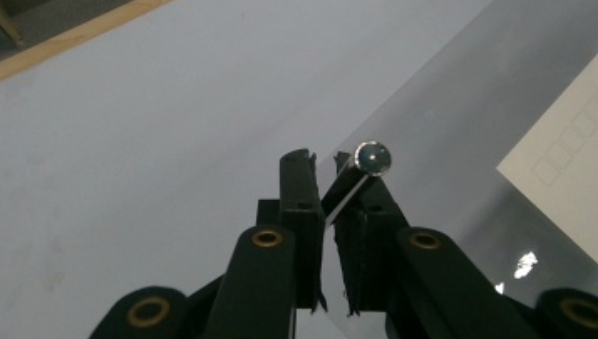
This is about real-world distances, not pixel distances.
spatial distance the spot at pixel <242, 208> to the spot at pixel <422, 86> ... 17 cm
3D distance between the spot at pixel <161, 148> and the spot at pixel <474, 46> ... 26 cm
depth of the spot at pixel <161, 148> ... 25 cm
farther target (the spot at pixel <474, 46>, the spot at pixel <242, 208>) ... The spot at pixel <474, 46>
the spot at pixel <9, 334> z-depth ... 20 cm
